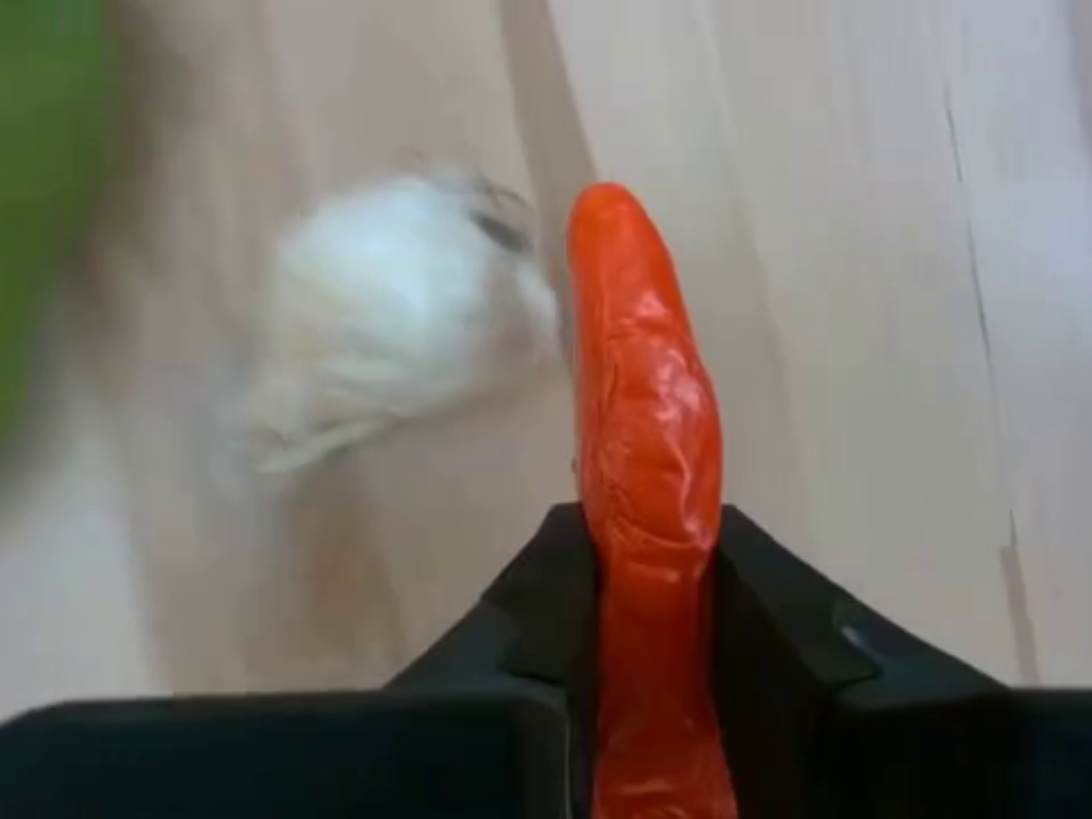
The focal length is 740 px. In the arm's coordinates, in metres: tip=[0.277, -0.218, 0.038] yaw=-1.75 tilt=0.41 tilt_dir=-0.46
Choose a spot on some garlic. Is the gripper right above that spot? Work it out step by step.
Garlic: pixel (392, 319)
Going straight down, the gripper lands at: (648, 544)
Gap right in the picture ≈ -0.037 m
Gap up in the picture ≈ 0.033 m
Picture right, in the arm's axes = (cos(yaw), sin(yaw)) = (cos(-1.75), sin(-1.75)) = (-0.178, -0.984)
Picture up, in the arm's axes = (-sin(yaw), cos(yaw)) = (0.984, -0.178)
Move = gap right × picture right + gap up × picture up = -0.037 × (-0.178, -0.984) + 0.033 × (0.984, -0.178) = (0.039, 0.031) m
New position = tip + move = (0.277, -0.218) + (0.039, 0.031) = (0.316, -0.187) m
Distance to move = √(0.039² + 0.031²) = 0.050 m
Lined up (within 0.02 m)? 0.050 ≥ 0.02, so no
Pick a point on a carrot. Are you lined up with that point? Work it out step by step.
Carrot: pixel (644, 478)
Going straight down, the gripper lands at: (648, 544)
Gap right in the picture ≈ -0.005 m
Gap up in the picture ≈ 0.011 m
Picture right, in the arm's axes = (cos(yaw), sin(yaw)) = (cos(-1.75), sin(-1.75)) = (-0.178, -0.984)
Picture up, in the arm's axes = (-sin(yaw), cos(yaw)) = (0.984, -0.178)
Move = gap right × picture right + gap up × picture up = -0.005 × (-0.178, -0.984) + 0.011 × (0.984, -0.178) = (0.012, 0.003) m
New position = tip + move = (0.277, -0.218) + (0.012, 0.003) = (0.289, -0.215) m
Distance to move = √(0.012² + 0.003²) = 0.012 m
Lined up (within 0.02 m)? 0.012 < 0.02, so yes
